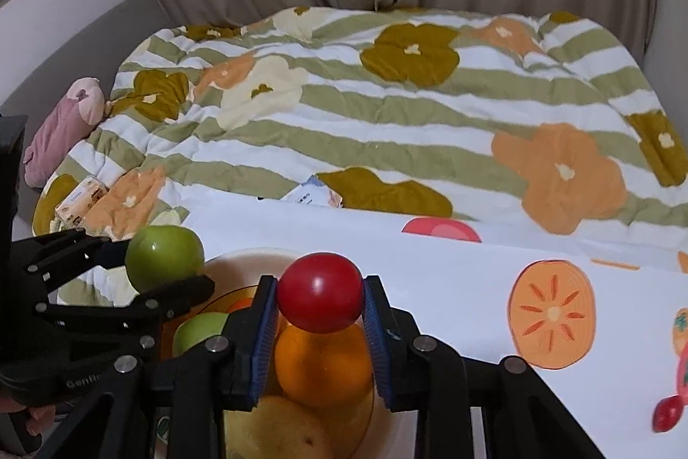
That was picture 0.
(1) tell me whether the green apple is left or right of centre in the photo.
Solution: left
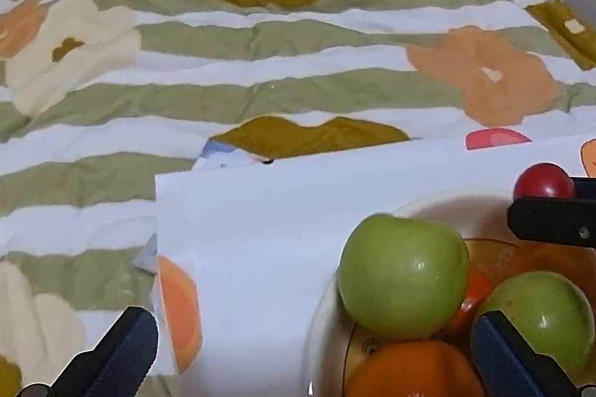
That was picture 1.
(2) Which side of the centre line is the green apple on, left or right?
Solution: right
